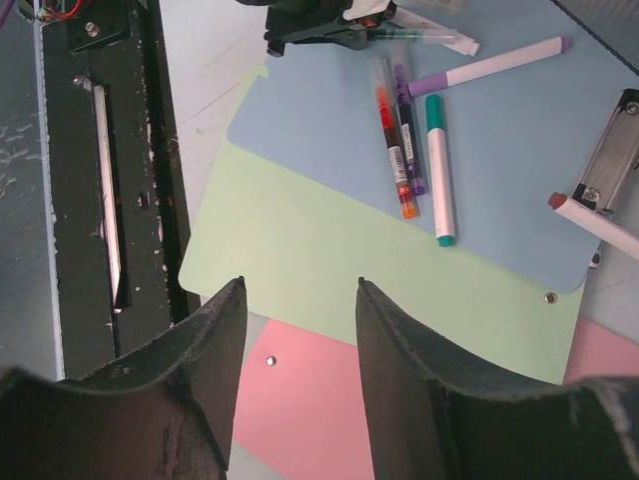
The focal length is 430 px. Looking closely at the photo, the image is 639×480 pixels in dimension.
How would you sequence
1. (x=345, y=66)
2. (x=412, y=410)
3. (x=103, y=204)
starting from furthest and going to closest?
(x=103, y=204) > (x=345, y=66) > (x=412, y=410)

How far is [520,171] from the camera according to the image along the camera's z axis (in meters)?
0.328

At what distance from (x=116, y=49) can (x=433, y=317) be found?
404 millimetres

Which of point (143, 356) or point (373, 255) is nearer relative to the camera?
point (143, 356)

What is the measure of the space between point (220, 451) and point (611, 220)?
0.326m

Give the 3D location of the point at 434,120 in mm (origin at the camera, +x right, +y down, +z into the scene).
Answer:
(90, -94, 341)

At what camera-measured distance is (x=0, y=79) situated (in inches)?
18.14

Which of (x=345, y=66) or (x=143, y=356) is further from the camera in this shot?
(x=345, y=66)

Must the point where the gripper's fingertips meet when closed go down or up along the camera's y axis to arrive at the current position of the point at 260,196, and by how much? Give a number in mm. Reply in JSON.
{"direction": "up", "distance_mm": 55}

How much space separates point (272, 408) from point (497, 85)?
314 millimetres

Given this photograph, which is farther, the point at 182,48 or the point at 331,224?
the point at 182,48

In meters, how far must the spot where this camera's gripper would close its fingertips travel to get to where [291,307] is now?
0.207

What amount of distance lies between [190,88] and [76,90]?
0.425 feet

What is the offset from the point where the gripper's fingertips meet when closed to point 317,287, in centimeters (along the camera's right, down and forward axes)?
(0.4, 2.2, 20.1)

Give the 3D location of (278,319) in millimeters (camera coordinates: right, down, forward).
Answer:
(-34, 65, 353)

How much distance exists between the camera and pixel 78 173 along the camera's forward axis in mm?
421

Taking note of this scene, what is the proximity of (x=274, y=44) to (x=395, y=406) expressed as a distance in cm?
28.5

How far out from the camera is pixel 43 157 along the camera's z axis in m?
0.433

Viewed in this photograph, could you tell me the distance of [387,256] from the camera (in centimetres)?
34.1

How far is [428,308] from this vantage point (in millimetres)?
327

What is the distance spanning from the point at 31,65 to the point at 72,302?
266 mm

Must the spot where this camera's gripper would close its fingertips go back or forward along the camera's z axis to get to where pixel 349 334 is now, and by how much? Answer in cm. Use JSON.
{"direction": "forward", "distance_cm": 18.9}

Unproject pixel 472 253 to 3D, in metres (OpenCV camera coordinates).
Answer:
(0.114, 0.010, 0.326)

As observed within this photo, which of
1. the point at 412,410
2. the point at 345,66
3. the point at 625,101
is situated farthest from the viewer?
the point at 345,66

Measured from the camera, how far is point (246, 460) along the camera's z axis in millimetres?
348

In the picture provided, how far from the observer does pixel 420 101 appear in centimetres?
35.5

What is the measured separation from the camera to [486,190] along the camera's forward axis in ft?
1.086
